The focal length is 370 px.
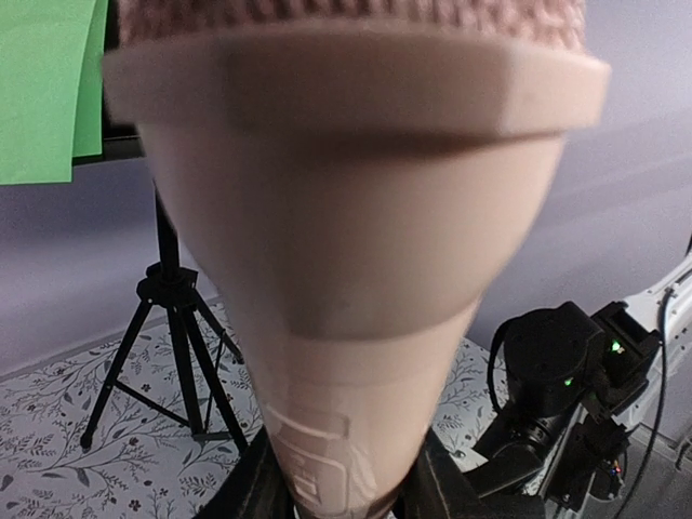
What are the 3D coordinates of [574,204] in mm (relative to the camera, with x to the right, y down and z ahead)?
(440, -96, 602)

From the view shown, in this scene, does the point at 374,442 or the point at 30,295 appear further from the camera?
the point at 30,295

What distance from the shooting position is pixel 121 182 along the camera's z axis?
21.01 inches

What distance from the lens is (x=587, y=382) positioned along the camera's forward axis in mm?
216

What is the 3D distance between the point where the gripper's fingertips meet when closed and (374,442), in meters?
0.039

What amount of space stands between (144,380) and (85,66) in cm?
52.1

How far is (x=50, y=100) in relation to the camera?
123 mm

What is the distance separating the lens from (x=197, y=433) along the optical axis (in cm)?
44.9

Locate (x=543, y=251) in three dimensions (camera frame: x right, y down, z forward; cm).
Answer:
(40.4, -0.8, 66.9)

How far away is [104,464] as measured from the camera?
1.262ft

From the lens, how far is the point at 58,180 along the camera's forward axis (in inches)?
5.25

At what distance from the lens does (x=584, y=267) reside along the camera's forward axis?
61.3 cm

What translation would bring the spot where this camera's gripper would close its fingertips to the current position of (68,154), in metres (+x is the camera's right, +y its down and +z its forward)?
(-0.128, -0.099, 0.041)

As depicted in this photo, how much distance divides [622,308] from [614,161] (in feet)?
1.361

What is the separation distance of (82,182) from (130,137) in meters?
0.386

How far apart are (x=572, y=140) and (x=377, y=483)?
70.8 cm

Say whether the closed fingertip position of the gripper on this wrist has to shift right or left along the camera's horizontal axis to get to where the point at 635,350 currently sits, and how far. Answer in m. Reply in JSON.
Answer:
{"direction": "right", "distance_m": 0.241}

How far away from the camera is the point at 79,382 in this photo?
1.613ft

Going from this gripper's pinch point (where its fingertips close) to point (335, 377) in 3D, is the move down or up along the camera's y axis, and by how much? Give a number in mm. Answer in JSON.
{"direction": "up", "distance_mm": 34}

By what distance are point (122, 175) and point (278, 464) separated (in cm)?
60.3

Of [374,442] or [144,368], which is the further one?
[144,368]

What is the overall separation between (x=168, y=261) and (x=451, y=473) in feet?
1.027

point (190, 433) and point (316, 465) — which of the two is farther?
point (190, 433)

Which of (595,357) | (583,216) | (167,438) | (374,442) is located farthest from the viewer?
(583,216)

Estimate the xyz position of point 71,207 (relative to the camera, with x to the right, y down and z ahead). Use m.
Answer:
(-0.435, -0.077, 0.480)

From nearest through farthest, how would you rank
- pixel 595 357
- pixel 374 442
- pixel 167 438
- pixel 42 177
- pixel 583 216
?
pixel 374 442, pixel 42 177, pixel 595 357, pixel 167 438, pixel 583 216

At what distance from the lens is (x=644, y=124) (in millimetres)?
468
